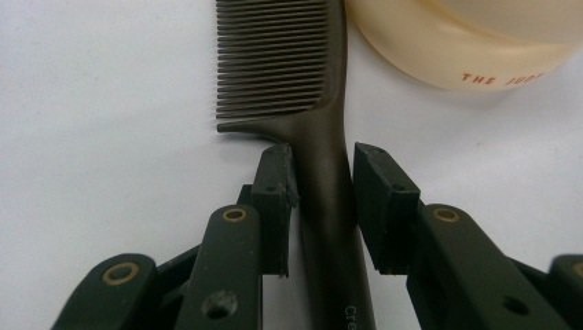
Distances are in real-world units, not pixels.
| pixel (546, 29) to pixel (106, 113) straight line | 14.5 cm |
| pixel (542, 234) camera range | 11.8 cm |
| Distance (pixel (217, 135), pixel (387, 292)) | 8.4 cm |
| deeper of pixel (546, 29) and pixel (217, 135) | pixel (217, 135) |
